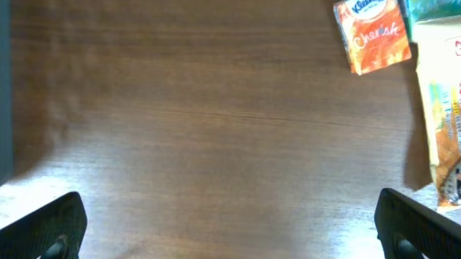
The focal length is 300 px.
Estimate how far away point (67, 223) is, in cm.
8.5
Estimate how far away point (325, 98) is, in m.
0.322
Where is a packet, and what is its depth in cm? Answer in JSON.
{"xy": [369, 17], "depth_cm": 27.9}
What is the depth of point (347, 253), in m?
0.363
